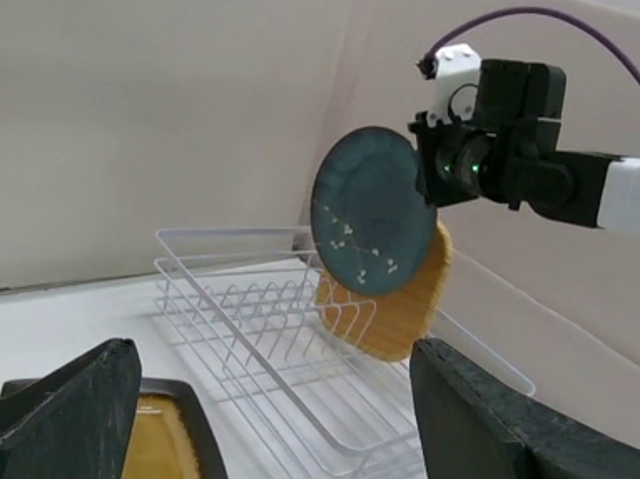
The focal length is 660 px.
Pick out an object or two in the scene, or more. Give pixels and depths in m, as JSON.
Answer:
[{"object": "orange plate", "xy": [393, 316], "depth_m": 0.839}]

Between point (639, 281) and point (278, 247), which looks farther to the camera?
point (278, 247)

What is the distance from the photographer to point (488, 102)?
22.58 inches

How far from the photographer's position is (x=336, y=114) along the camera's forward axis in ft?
3.611

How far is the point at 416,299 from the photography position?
81.7cm

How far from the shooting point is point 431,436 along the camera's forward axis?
127mm

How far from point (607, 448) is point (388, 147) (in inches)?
28.19

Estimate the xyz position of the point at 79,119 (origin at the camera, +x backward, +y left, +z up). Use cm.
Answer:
(-78.1, 28.9, 14.4)

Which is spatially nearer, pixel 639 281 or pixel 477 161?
pixel 477 161

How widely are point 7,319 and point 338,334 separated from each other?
0.421 meters

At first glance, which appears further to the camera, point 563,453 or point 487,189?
point 487,189

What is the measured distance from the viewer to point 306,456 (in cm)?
69.3

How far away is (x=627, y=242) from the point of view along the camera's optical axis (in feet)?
2.704

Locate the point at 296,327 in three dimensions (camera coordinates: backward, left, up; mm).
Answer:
(-928, 34, -127)

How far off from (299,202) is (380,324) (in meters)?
0.363

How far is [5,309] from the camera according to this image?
750mm

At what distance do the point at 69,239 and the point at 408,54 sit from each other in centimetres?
55.7

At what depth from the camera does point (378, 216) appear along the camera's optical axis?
798 mm
